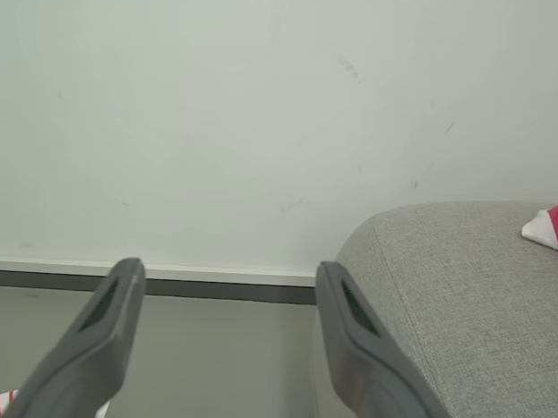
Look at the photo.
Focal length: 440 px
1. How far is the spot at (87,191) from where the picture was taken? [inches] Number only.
28.9
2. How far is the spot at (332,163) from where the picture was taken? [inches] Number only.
28.2
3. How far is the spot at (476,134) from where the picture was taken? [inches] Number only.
27.4
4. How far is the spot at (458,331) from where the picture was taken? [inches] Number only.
12.2
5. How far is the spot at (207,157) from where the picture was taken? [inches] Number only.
27.9
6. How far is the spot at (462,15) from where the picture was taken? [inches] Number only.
24.5
